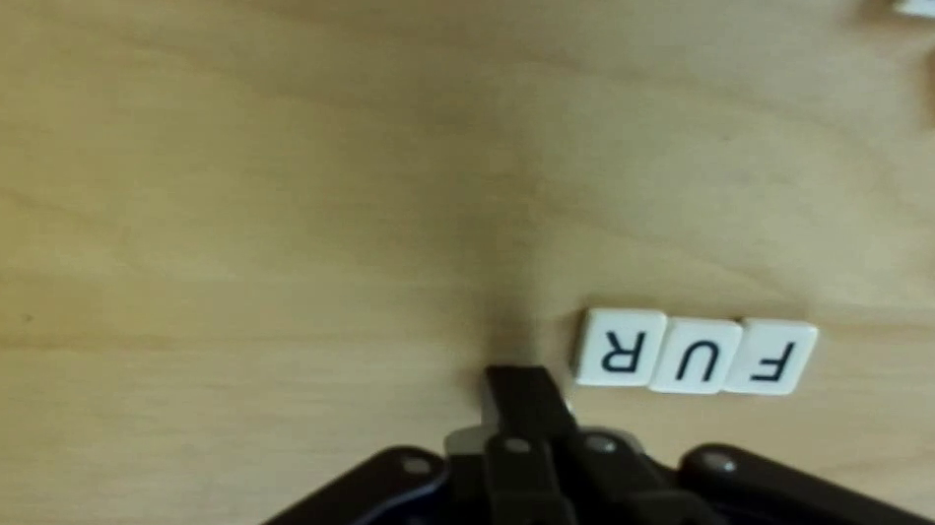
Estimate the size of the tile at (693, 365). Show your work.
Actual size ≈ 1.9 cm
Endpoints: (685, 393), (708, 319)
Size in pixels = sqrt((708 - 685)^2 + (393 - 319)^2) = 77 px
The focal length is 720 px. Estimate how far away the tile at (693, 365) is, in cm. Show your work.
Distance from the camera = focal length * actual size / size in pixels = 720 * 1.9 / 77 = 17.8 cm
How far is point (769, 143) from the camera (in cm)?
14.9
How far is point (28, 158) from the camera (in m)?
0.14
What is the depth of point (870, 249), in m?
0.16
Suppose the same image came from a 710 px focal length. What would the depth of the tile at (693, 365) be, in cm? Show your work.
Distance from the camera = focal length * actual size / size in pixels = 710 * 1.9 / 77 = 17.5 cm
